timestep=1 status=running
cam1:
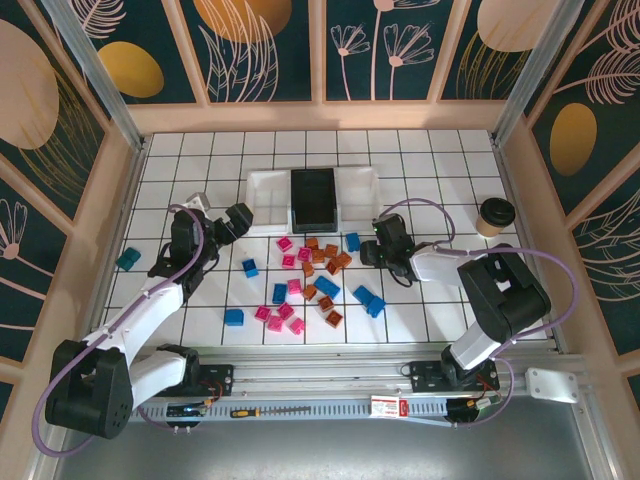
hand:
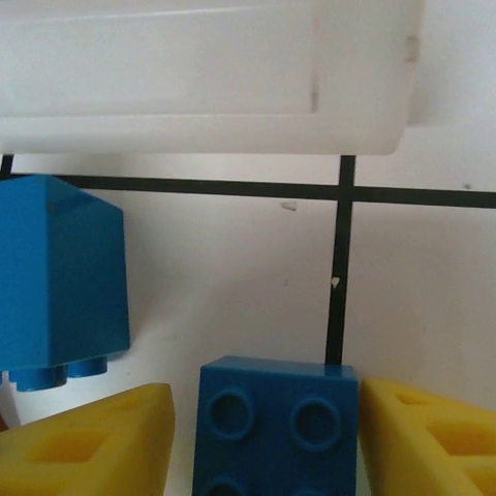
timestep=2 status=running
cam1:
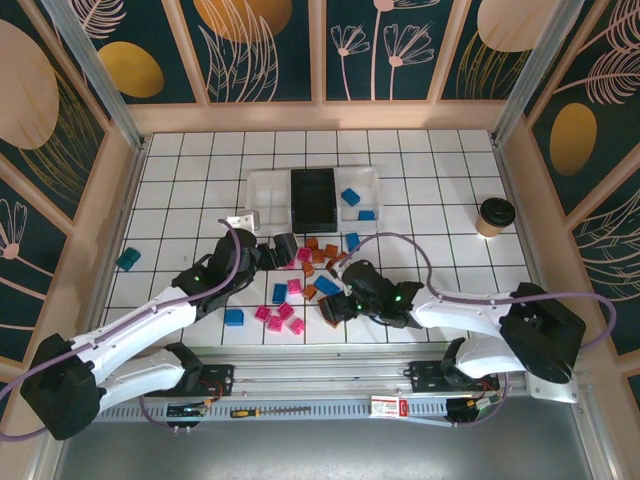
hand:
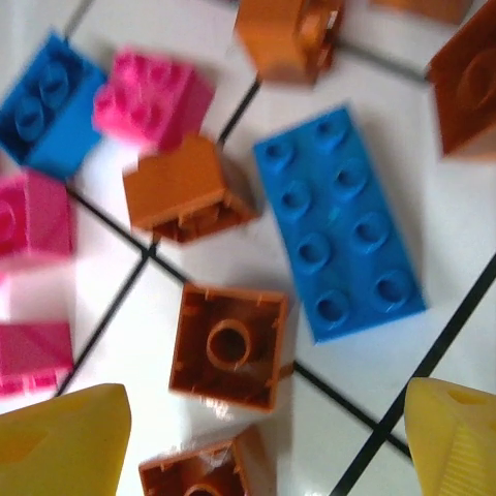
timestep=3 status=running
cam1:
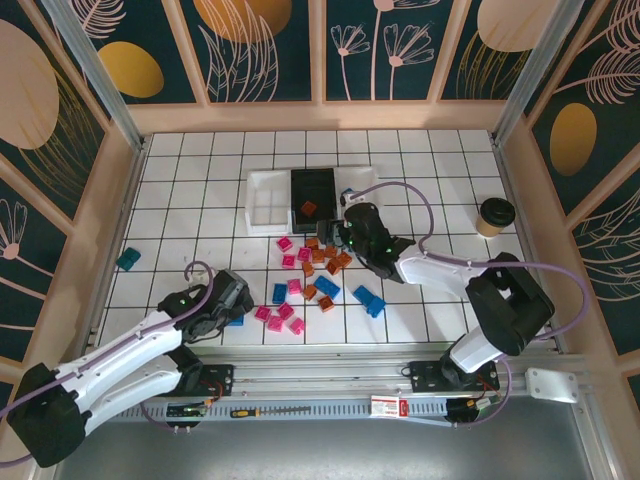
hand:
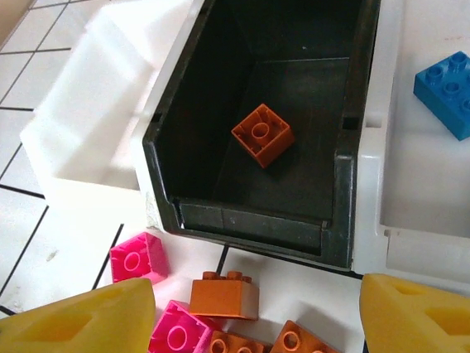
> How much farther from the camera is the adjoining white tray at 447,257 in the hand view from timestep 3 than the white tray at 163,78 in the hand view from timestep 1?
71mm
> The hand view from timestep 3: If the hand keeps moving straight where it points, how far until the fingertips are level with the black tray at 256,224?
about 85mm
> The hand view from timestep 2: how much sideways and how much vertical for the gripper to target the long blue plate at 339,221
21mm to the right; 29mm up
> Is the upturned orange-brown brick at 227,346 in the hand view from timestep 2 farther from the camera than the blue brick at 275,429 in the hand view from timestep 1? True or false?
true
